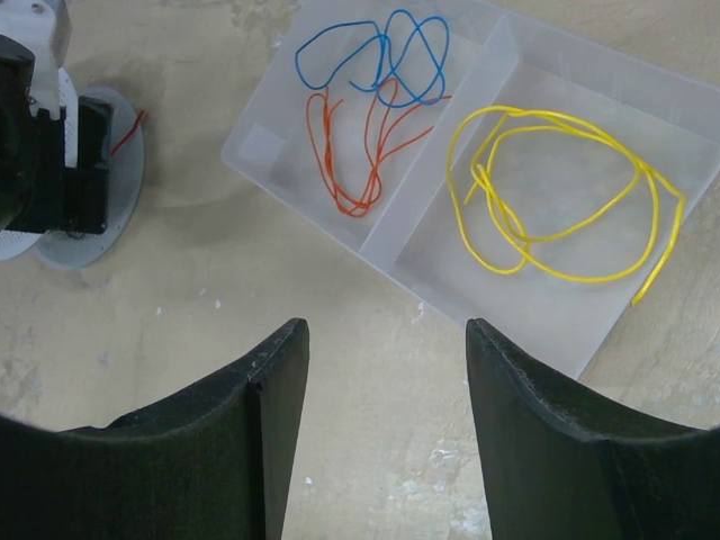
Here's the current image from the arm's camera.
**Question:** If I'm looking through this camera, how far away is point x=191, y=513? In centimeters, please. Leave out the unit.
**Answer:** 6.4

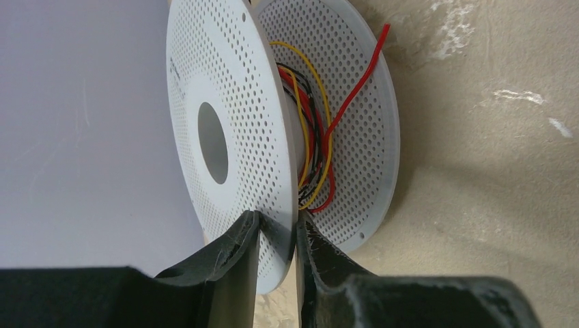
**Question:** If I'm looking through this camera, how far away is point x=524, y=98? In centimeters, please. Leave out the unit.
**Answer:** 11.6

